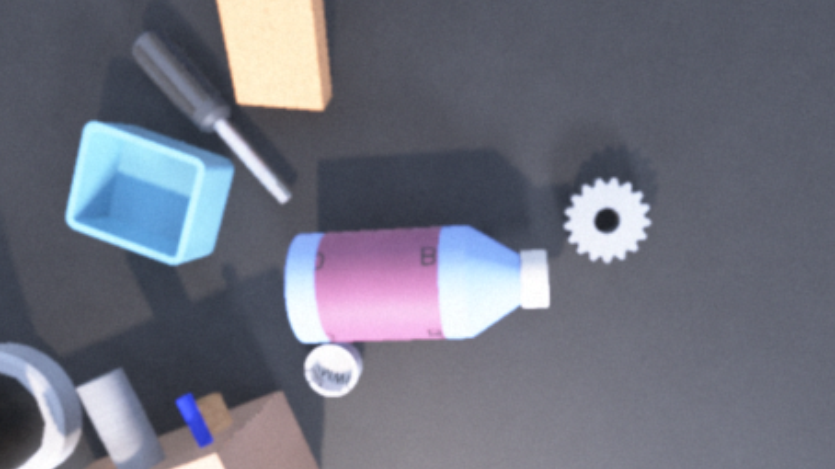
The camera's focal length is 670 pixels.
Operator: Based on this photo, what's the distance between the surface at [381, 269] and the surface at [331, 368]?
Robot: Around 9.9 centimetres.
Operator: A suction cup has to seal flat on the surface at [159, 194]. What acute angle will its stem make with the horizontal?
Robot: Around 90°.
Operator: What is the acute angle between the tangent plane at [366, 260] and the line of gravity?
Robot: Around 54°.
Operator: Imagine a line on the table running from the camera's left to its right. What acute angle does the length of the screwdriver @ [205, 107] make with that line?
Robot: Around 48°.
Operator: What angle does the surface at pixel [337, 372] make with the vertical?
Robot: Around 89°.
